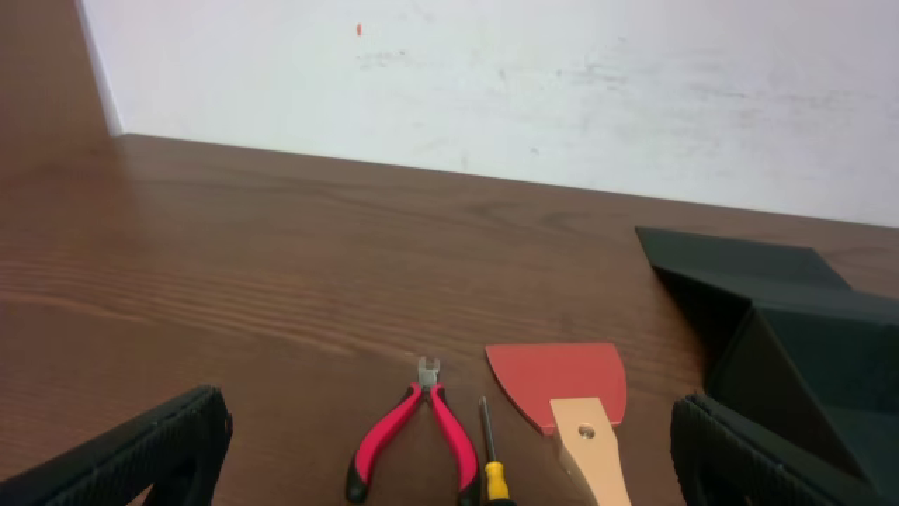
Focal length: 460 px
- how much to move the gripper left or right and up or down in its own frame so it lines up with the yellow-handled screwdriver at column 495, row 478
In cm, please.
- Right: 2.3 cm, down: 14.6 cm.
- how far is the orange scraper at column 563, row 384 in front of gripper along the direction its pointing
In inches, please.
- 6.5 in.
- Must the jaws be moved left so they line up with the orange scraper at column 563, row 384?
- No.
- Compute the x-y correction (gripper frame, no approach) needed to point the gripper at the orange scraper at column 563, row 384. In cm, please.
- Right: 7.4 cm, down: 14.0 cm.
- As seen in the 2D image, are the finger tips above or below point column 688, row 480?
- Above.
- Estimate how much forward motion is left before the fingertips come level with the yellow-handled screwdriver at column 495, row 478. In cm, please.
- 9.7 cm.
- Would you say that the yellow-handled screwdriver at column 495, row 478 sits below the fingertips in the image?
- Yes.
